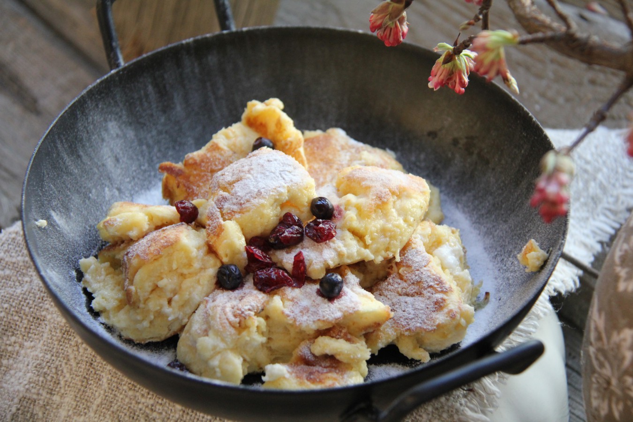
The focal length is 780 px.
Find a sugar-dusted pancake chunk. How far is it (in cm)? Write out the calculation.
Pixel: (278, 327)
Edges: (179, 341), (390, 312)
Size in the image = sqrt((390 - 179)^2 + (341 - 312)^2) = 213 px
Actual size ≈ 9.0 cm
Depth = focal length * actual size / size in the image = 780 * 9.0 / 213 = 33.0 cm
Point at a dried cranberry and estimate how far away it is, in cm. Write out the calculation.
Pixel: (271, 279)
Edges: (252, 280), (292, 278)
Size in the image = sqrt((292 - 252)^2 + (280 - 278)^2) = 40 px
Actual size ≈ 1.7 cm
Depth = focal length * actual size / size in the image = 780 * 1.7 / 40 = 33.1 cm
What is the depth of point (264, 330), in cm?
33.1
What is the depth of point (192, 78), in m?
0.455
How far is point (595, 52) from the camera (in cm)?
25.9
